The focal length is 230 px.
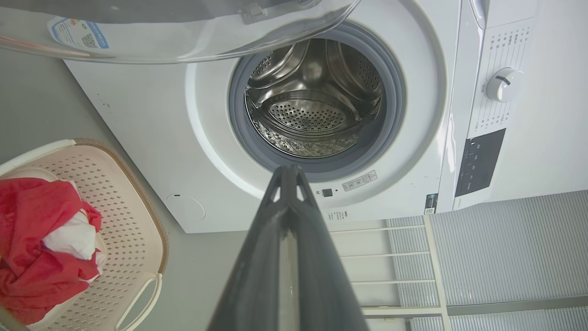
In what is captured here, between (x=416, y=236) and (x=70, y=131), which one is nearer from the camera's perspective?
(x=70, y=131)

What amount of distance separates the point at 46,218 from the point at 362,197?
583mm

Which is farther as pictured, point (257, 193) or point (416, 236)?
point (416, 236)

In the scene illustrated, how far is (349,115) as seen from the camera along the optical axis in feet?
2.798

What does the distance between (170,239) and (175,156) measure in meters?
0.300

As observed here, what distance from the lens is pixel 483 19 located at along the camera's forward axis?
0.326 m

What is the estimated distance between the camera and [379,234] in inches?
76.26

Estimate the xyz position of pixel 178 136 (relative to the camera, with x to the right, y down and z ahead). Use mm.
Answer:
(-248, -49, 496)

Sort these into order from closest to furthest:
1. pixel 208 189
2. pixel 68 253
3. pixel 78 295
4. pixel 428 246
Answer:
pixel 68 253
pixel 78 295
pixel 208 189
pixel 428 246

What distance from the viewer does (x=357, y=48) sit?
1.250 feet

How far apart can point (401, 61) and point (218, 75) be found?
0.331 m

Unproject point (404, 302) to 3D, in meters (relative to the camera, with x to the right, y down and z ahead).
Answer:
(0.914, 1.156, 1.784)

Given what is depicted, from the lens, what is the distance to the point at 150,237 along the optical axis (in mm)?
462

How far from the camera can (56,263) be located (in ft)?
1.063

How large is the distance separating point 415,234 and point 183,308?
1764 mm

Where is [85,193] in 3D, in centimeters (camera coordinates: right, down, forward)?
(-40.0, 6.6, 42.6)

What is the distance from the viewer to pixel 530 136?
45.2 centimetres

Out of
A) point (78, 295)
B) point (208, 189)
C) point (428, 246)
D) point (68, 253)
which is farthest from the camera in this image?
point (428, 246)

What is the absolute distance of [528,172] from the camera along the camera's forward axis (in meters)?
0.504

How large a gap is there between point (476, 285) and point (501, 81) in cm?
173.1

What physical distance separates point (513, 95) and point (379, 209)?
344mm

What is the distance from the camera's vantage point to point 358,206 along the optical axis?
0.556 m
